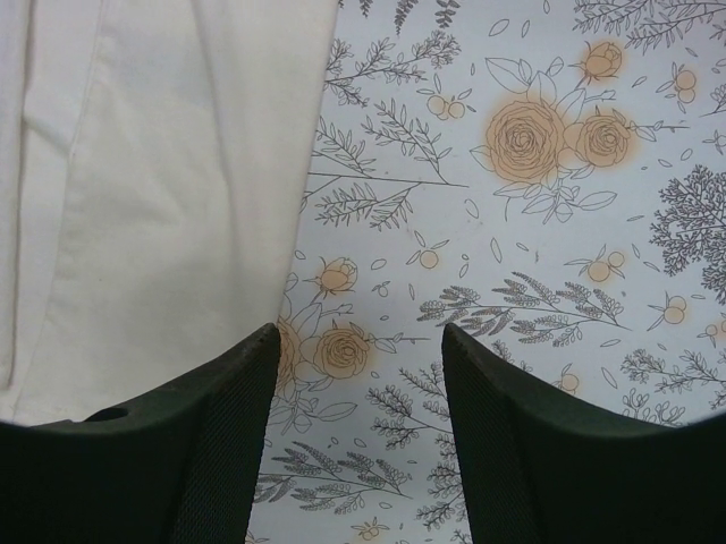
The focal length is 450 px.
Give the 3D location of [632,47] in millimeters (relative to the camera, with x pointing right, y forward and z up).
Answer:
(136, 223, 117)

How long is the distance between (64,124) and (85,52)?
3.6 centimetres

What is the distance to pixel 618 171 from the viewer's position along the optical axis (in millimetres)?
227

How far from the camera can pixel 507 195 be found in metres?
0.23

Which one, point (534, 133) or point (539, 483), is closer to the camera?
point (539, 483)

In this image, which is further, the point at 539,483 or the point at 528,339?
the point at 528,339

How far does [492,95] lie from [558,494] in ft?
0.68

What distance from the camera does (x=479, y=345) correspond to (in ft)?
0.40

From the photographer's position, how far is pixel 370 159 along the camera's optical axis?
0.728ft

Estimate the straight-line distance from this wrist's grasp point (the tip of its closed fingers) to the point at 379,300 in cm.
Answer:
7.8

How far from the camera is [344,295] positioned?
22.6cm

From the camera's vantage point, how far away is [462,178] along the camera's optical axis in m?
0.22

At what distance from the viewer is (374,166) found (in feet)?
0.73

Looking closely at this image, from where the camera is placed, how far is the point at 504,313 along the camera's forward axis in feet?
0.75

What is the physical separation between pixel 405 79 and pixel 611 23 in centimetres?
10.9

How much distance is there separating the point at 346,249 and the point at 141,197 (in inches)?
4.11

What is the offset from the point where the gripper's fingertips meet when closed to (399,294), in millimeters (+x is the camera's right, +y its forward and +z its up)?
(20, 78, 10)

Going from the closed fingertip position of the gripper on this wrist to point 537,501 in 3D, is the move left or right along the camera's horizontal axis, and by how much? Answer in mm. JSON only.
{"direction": "right", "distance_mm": 28}

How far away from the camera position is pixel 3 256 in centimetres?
21.6

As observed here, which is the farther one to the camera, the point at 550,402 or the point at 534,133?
the point at 534,133

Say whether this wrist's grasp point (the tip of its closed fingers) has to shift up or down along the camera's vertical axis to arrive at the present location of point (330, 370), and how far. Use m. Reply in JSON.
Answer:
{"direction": "down", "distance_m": 0.028}

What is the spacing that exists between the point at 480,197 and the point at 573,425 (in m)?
0.17

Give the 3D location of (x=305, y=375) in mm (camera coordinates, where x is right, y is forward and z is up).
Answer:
(-29, 228, -50)

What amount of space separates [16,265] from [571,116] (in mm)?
287

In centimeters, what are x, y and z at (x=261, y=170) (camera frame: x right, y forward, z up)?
(-5.0, 22.0, 5.3)
